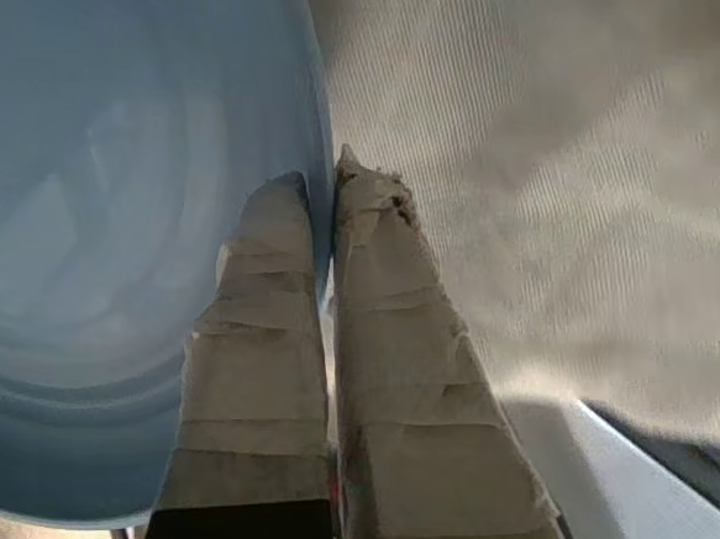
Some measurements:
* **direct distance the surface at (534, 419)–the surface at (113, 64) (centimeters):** 35.4
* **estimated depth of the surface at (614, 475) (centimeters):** 43.9
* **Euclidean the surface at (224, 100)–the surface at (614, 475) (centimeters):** 35.9
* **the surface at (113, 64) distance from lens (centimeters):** 15.6
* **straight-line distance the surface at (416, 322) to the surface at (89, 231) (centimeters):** 10.9
